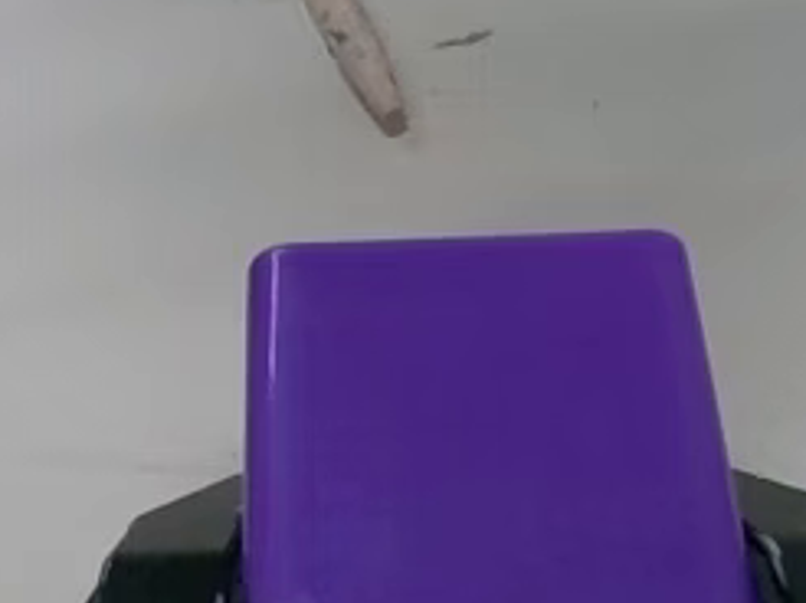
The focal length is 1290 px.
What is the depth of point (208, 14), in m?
0.140
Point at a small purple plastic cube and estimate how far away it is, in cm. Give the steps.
Position in the image: (493, 496)
Opposite edges: (245, 520), (736, 500)
Span in the image = sqrt((736 - 245)^2 + (520 - 500)^2) = 491 px
True span ≈ 2.9 cm
Depth = focal length * true span / span in the image = 1290 * 2.9 / 491 = 7.6 cm
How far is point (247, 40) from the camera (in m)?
0.138
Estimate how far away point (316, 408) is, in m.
0.078
